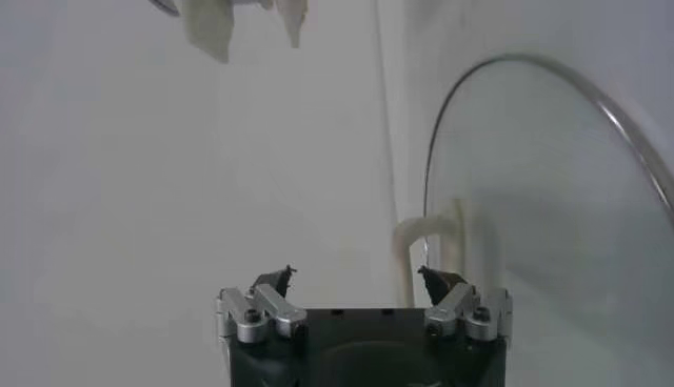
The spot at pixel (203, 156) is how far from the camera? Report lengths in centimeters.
51.9 cm from the camera.
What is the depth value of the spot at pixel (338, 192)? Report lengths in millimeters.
546 mm.
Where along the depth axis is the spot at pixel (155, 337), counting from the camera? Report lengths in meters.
Close to 0.519 m.
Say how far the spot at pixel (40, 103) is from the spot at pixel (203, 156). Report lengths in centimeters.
Somewhere around 23.7 cm.
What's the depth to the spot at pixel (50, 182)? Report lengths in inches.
The camera is 19.5 in from the spot at pixel (50, 182).
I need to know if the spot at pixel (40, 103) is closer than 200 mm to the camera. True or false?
False
